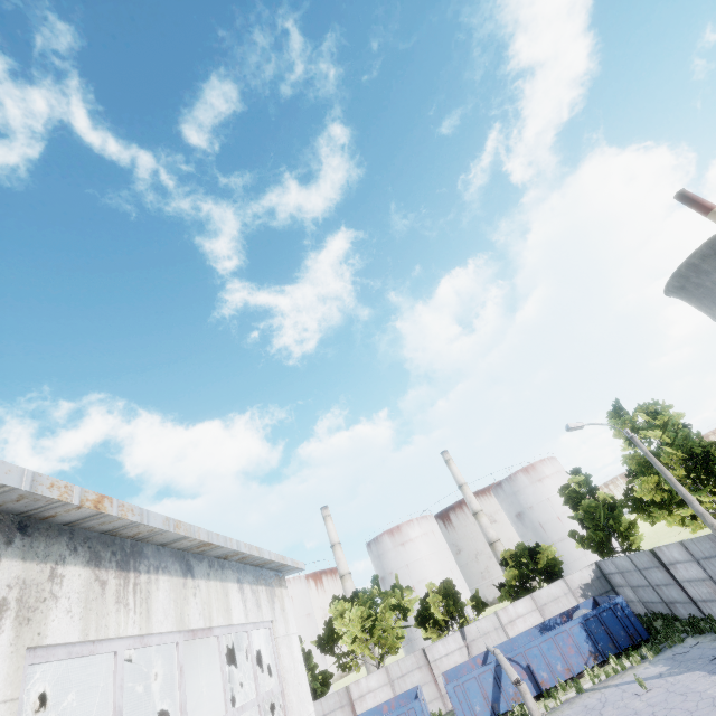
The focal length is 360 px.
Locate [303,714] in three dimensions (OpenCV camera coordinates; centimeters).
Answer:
(-106, 694, 697)

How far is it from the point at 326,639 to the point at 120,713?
33.2 meters

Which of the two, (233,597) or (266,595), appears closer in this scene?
(233,597)

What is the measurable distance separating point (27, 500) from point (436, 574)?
2460 inches

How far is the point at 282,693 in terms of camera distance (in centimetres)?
662

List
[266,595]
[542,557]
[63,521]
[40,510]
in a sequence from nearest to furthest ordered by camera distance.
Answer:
[40,510], [63,521], [266,595], [542,557]

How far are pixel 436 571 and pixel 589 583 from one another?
105 feet

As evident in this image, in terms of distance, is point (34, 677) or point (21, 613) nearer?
point (21, 613)

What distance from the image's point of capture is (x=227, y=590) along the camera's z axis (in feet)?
19.9

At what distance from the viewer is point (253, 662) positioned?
6.05 meters

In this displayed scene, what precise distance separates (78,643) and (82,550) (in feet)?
2.57

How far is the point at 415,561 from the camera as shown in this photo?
5566cm

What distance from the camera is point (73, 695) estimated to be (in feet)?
26.7

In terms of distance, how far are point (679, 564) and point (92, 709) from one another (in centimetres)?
2648

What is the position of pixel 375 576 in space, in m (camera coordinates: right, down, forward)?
(1.65, 20.83, 34.09)

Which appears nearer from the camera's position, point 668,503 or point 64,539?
point 64,539

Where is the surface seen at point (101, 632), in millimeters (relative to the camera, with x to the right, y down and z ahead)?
(-2481, 2654, 3459)

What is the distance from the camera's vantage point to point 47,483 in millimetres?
3055

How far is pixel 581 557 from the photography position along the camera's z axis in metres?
53.0

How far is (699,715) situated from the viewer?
1216cm

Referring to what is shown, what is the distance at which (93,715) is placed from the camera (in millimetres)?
7883

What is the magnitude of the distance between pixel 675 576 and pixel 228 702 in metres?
26.2

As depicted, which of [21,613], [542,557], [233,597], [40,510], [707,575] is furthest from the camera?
[542,557]
